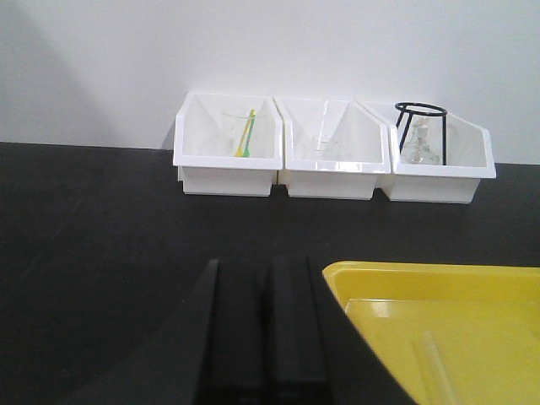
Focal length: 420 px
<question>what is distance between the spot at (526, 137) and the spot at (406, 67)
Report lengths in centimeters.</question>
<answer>30.9 centimeters</answer>
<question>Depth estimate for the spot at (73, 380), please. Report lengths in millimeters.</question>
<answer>318 millimeters</answer>
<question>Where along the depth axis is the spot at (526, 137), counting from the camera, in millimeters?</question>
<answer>869 millimeters</answer>
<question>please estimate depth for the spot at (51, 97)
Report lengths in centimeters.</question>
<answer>76.9 centimeters</answer>
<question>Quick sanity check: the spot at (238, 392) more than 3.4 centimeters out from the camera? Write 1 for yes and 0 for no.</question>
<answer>1</answer>
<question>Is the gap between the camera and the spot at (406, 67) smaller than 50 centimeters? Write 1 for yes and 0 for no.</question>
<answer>0</answer>
